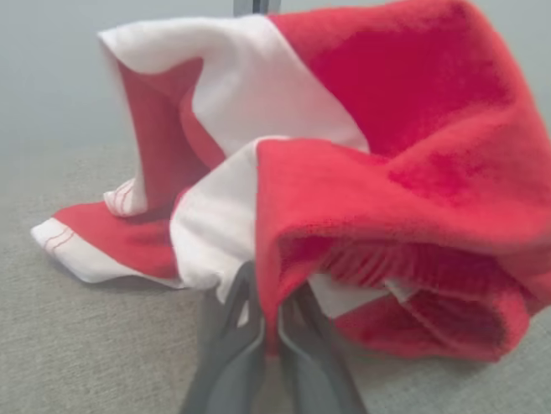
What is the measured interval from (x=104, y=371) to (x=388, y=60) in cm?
13.6

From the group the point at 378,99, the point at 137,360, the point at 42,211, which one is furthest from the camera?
the point at 42,211

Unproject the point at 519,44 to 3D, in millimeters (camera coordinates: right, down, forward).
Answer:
(478, -318, 827)

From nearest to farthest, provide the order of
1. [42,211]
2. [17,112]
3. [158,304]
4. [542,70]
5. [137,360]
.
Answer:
[137,360] → [158,304] → [42,211] → [17,112] → [542,70]

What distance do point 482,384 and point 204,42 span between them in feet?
0.49

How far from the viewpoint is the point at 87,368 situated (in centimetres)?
14.4

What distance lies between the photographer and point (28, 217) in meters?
0.22

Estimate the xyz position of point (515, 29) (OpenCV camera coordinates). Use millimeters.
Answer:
(457, -337, 806)

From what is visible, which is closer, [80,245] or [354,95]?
[354,95]

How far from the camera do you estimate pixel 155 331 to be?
15.9cm

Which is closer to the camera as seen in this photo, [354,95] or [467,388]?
[354,95]

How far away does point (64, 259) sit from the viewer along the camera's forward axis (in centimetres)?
17.3

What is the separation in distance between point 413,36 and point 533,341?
5.50 inches

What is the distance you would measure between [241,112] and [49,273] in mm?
127

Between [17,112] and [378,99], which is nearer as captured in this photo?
[378,99]

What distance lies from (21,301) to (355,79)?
0.16m

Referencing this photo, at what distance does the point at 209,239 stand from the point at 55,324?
89 mm

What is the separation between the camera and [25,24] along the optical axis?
46.7 centimetres

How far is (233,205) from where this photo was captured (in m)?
0.12

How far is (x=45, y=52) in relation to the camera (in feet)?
1.60

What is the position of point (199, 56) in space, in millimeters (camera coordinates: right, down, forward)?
(-20, -39, 112)

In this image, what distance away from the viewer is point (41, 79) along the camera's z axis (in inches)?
19.73

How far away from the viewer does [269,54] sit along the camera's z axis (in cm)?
10.7
